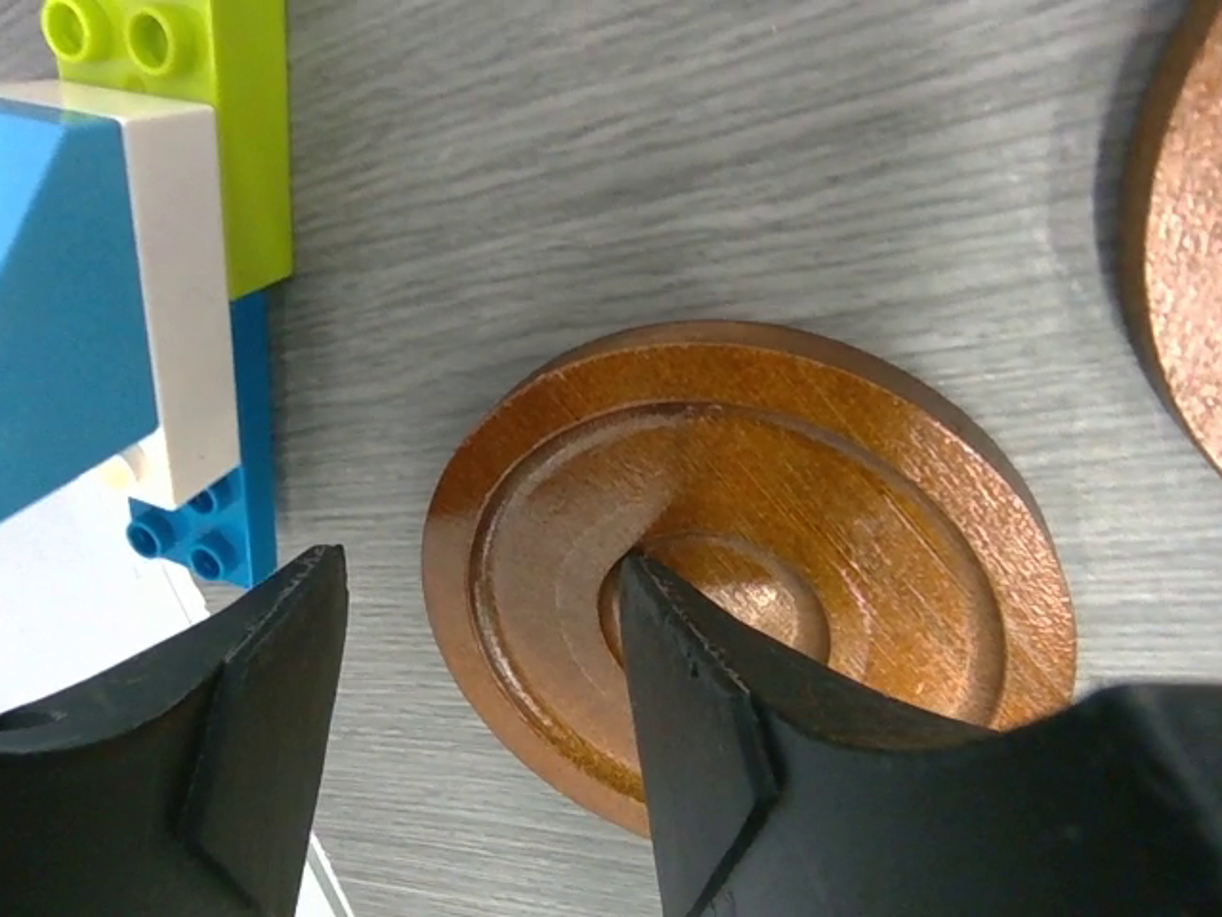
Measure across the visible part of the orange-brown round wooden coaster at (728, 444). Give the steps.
Actual size ≈ 10.6 cm
Edges: (438, 639), (1012, 473)
Apparent size = √((1012 − 438)² + (639 − 473)²) = 598 px
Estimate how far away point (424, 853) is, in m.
0.225
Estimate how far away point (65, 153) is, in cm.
10.3
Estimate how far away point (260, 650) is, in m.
0.095
